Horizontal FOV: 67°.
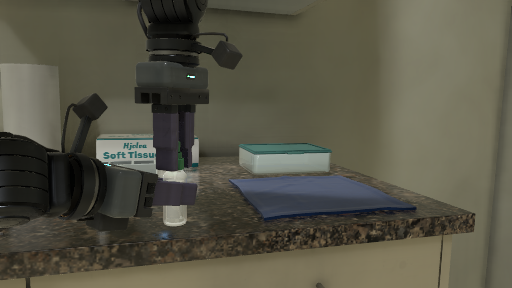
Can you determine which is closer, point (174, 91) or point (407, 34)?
point (174, 91)

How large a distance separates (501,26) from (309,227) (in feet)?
4.134

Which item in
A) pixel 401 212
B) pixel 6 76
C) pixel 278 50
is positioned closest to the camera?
pixel 401 212

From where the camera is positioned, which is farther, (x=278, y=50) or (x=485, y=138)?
(x=485, y=138)

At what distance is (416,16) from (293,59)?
1.473 feet

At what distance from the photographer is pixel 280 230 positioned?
0.506 meters

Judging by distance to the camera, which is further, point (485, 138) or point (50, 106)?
point (485, 138)

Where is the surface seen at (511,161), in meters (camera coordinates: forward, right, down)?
(1.366, 0.898, 0.062)

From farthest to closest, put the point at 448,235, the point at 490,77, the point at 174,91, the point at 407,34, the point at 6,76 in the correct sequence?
1. the point at 490,77
2. the point at 407,34
3. the point at 6,76
4. the point at 448,235
5. the point at 174,91

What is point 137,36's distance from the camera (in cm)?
101.6

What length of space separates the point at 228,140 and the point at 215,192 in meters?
0.435

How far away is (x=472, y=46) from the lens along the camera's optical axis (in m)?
1.330

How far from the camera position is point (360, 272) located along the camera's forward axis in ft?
1.960

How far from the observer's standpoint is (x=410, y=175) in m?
1.319

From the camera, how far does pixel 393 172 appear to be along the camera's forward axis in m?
1.298

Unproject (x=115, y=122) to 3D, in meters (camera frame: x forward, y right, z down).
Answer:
(1.025, -0.371, -0.057)

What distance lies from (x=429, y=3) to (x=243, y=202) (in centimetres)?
101.7

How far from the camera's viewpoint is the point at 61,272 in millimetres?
433

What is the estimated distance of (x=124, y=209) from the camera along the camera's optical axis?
402 millimetres

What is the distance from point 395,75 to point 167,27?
37.88 inches

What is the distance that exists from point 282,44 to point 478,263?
110.6 centimetres

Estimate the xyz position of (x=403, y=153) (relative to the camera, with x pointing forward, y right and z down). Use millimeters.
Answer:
(1300, 493, 32)

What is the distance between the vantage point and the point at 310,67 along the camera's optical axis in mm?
1167
